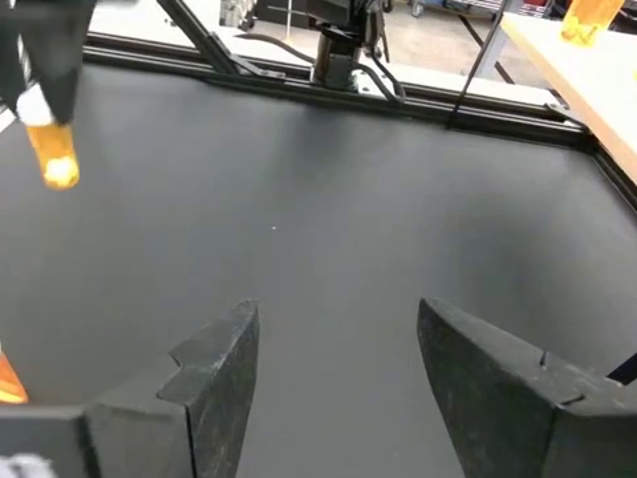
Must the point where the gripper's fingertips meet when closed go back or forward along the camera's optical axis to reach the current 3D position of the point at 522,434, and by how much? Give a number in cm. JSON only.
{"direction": "back", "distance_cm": 4.3}

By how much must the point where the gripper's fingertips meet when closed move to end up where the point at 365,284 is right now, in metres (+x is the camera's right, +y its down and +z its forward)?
(0.033, 0.019, 0.246)

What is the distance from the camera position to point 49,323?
0.907 ft

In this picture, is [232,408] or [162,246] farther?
[162,246]

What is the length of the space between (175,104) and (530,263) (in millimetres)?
420

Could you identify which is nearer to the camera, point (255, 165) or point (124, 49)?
point (255, 165)

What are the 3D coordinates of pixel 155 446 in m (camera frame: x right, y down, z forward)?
(-0.018, 0.023, 0.046)

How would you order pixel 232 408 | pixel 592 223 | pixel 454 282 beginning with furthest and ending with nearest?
1. pixel 592 223
2. pixel 454 282
3. pixel 232 408

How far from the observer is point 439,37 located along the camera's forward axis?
3.436 meters

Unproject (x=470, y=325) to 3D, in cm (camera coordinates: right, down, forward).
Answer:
(3.0, 1.7, 8.7)

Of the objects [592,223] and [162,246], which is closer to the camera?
[162,246]

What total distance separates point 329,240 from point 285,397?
0.152 metres

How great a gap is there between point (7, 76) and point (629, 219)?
1.965ft

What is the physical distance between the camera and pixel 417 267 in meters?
0.381

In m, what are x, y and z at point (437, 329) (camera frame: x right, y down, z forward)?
(0.026, 0.020, 0.094)

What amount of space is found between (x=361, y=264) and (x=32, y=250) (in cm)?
26.2

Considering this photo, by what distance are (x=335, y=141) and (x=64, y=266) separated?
1.033ft

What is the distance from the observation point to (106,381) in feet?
0.845

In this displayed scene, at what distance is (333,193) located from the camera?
434 mm

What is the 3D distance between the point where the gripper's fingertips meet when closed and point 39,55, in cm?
21.5

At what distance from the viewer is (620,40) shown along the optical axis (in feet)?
1.542

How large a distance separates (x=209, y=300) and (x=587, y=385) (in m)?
0.279

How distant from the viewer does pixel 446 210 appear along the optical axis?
449 millimetres

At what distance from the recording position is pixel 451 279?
14.92 inches

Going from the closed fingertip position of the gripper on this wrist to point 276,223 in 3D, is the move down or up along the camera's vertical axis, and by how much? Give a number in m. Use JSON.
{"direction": "up", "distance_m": 0.033}

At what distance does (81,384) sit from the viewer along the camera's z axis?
0.253 m

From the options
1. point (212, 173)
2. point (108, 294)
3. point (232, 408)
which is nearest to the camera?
point (232, 408)
